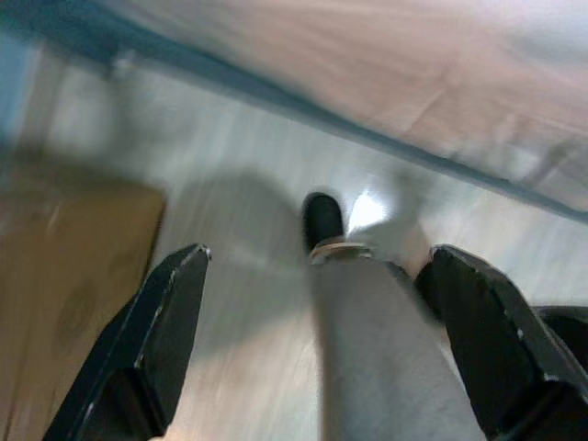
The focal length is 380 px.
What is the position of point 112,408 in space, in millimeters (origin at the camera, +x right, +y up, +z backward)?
(-32, -33, -65)

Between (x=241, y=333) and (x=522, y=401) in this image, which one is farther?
(x=241, y=333)

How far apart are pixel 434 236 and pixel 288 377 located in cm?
36.9

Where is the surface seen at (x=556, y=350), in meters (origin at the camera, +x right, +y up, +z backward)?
(0.048, -0.025, -0.069)

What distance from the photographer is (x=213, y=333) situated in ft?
2.272

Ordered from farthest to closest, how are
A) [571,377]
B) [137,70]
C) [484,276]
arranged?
[137,70] → [484,276] → [571,377]

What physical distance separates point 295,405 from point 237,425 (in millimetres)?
119

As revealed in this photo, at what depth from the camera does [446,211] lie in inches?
25.41

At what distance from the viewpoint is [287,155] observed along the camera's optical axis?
64.3 centimetres

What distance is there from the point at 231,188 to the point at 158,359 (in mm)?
591

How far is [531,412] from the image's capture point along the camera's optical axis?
0.069 meters

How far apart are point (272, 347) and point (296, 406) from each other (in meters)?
0.123

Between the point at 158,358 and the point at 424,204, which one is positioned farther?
the point at 424,204

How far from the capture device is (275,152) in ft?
2.108

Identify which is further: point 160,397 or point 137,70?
point 137,70

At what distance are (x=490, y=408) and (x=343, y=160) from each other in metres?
0.581

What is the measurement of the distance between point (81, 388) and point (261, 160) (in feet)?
1.954

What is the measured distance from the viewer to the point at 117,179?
642 mm

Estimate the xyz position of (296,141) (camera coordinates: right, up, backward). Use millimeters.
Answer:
(1, 130, -639)

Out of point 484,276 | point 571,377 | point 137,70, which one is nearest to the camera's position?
point 571,377

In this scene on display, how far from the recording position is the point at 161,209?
65.4 centimetres

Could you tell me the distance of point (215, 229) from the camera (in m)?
0.663

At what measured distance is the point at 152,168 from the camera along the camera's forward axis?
0.656 m
